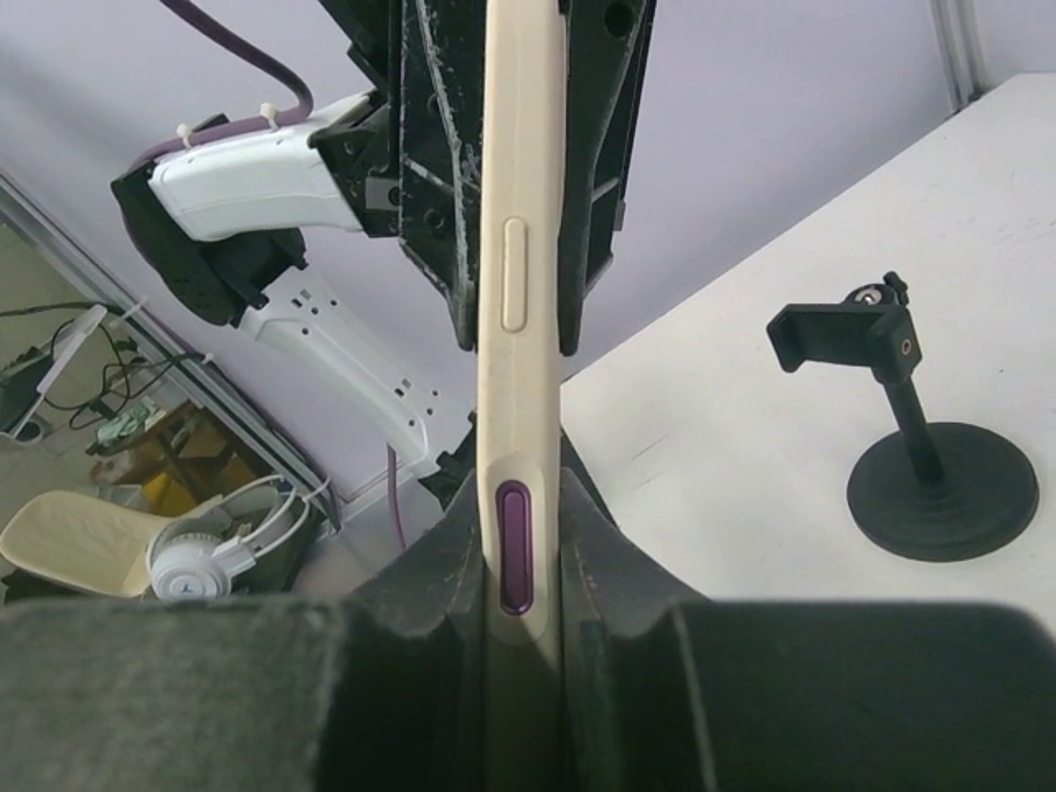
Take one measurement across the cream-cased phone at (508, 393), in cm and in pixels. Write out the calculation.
Actual span ~ 1.2 cm
Edge pixels: (479, 393), (558, 394)
Span in the image = sqrt((558 - 479)**2 + (394 - 393)**2) = 79 px
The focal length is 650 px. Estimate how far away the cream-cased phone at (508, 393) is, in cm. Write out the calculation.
Distance = focal length * actual span / span in the image = 650 * 1.2 / 79 = 9.9 cm
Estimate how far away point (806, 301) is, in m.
0.675
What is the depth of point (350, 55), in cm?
26.8
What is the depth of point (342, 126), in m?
0.306
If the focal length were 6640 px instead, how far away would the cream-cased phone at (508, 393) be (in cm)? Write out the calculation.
Distance = focal length * actual span / span in the image = 6640 * 1.2 / 79 = 100.9 cm
